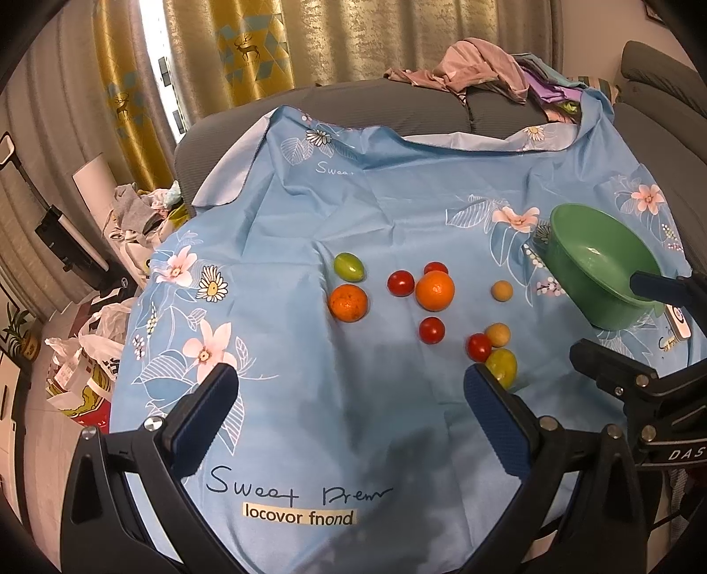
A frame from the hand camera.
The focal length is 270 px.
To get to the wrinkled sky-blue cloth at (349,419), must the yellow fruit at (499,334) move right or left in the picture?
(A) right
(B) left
B

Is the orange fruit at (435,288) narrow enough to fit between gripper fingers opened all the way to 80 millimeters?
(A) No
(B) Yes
B

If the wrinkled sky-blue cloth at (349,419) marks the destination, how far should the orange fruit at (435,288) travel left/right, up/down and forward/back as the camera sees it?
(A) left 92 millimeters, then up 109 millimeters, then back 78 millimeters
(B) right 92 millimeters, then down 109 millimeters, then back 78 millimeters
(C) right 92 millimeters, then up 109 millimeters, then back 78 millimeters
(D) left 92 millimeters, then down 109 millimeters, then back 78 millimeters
D

